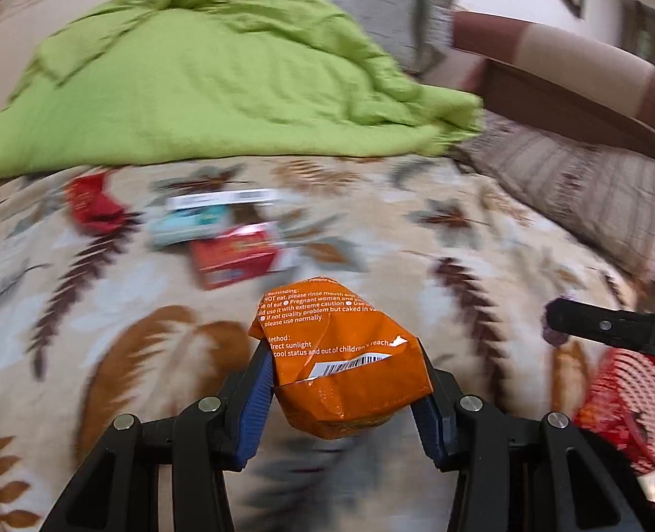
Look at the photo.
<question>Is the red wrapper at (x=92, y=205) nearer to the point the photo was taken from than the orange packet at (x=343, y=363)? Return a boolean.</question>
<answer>false</answer>
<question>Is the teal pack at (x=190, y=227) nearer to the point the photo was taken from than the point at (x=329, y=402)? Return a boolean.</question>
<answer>false</answer>
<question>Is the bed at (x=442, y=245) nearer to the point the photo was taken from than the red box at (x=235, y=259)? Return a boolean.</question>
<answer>false</answer>
